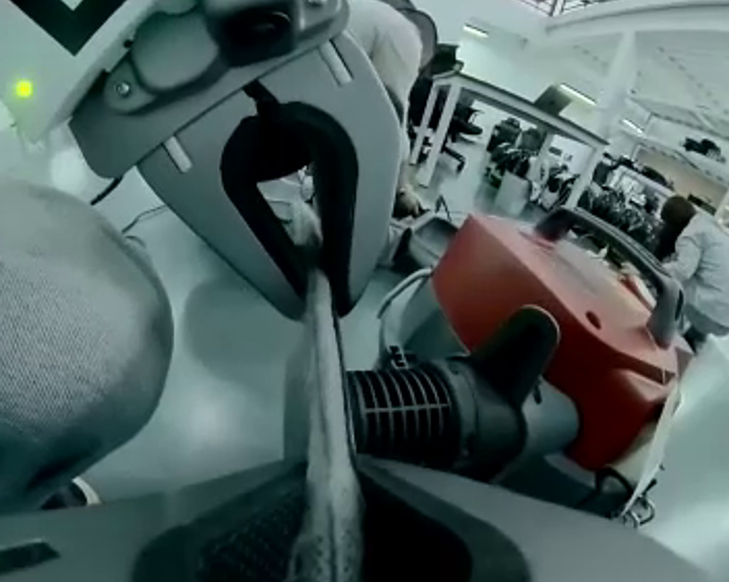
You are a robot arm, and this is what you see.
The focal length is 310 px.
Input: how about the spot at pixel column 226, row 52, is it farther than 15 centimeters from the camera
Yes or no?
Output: No
